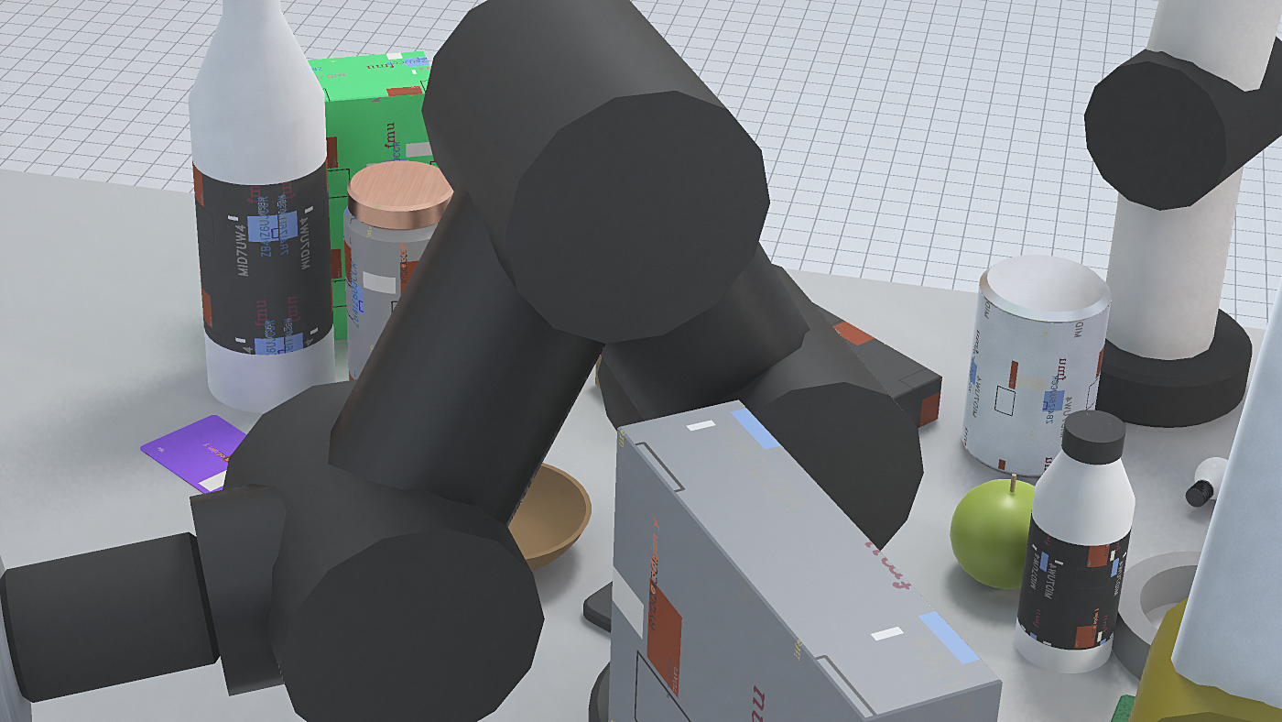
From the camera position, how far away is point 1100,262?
10.646 feet

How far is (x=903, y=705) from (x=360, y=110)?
768 millimetres

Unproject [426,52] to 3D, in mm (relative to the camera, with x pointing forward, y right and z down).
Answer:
(3764, -333, -477)

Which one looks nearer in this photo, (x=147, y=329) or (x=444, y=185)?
(x=444, y=185)

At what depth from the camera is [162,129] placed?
11.492 feet

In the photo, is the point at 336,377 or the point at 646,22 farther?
the point at 336,377

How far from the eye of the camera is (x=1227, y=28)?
4.375 feet

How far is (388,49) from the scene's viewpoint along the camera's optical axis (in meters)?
3.772

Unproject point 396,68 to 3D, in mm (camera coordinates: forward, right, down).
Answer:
(1462, -147, -176)

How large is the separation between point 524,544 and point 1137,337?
39.7 cm

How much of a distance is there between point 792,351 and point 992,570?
0.303m

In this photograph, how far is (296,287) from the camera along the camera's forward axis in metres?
1.394

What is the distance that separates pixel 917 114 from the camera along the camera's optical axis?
11.893 feet

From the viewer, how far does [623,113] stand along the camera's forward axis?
2.968ft

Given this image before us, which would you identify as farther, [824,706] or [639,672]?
[639,672]

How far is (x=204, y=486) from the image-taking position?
1.361 m

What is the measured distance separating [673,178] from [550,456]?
1.619 ft
